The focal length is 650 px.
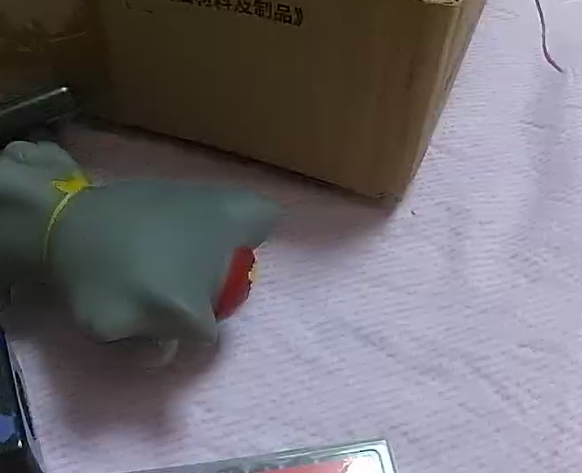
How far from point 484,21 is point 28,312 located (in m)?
0.239

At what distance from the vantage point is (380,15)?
15.2 centimetres

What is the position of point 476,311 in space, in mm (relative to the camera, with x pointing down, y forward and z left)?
(20, 183, -54)

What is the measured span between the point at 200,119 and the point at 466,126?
0.326ft

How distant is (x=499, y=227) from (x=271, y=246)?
0.075 meters

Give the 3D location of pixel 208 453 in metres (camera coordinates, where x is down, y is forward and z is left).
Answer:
(0.052, 0.150, 0.020)

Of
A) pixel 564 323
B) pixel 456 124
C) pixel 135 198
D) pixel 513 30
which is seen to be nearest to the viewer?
pixel 135 198

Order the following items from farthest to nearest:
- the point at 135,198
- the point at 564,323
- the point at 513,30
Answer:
the point at 513,30
the point at 564,323
the point at 135,198

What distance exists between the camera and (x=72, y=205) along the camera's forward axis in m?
0.148

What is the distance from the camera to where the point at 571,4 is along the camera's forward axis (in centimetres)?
31.8

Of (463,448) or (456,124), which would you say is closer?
(463,448)

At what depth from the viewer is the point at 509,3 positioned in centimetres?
30.8

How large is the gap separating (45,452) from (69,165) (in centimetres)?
7.2

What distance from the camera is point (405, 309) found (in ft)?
0.596

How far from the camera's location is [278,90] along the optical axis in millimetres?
181

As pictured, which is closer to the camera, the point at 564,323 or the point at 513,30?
the point at 564,323

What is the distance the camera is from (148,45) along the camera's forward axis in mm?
184

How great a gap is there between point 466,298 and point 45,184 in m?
0.119

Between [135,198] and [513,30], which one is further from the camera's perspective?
[513,30]

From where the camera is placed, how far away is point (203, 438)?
0.499 feet

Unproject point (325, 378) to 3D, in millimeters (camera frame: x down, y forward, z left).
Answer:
(36, 166, -9)

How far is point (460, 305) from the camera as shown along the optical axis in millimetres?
184
